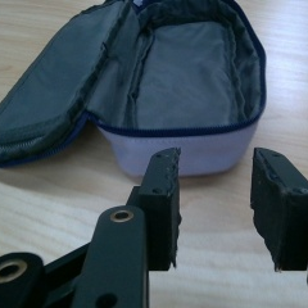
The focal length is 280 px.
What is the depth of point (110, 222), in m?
0.068
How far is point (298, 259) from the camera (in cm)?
7.7
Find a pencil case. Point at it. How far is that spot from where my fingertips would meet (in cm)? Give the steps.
Where the fingertips would meet: at (215, 170), depth ≈ 11.2 cm
Pencil case: at (179, 84), depth ≈ 26.5 cm
Forward = object depth - fingertip depth = 26.5 - 11.2 = 15.3 cm
Right of the fingertips ≈ -2.2 cm
Down from the fingertips ≈ -7.3 cm
Total distance = √(forward² + right² + down²) = √(15.3² + (-2.2)² + (-7.3)²) = 17.1 cm
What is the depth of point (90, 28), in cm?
25.6
